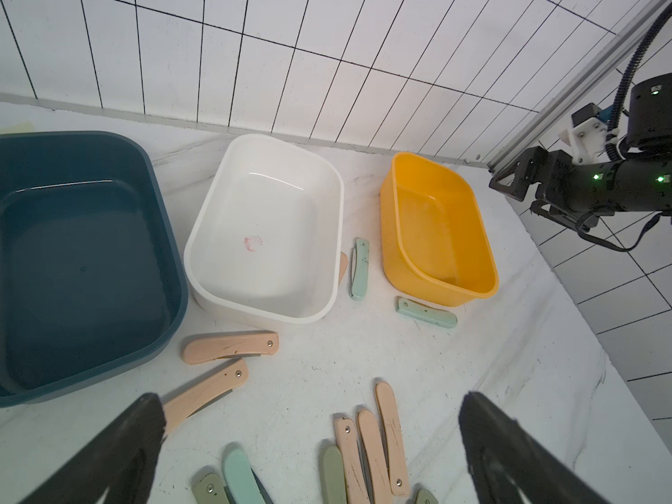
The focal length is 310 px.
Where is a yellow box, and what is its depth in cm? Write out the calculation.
Position in the image: (439, 264)
Opposite edges: (407, 152), (450, 306)
Size in pixels = sqrt((450 - 407)^2 + (306 - 152)^2) = 160 px
Actual size: about 25.1 cm
Distance from the camera = focal length * actual size / size in pixels = 310 * 25.1 / 160 = 48.6 cm
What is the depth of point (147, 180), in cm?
33.6
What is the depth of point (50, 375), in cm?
26.2
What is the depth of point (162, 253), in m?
0.330
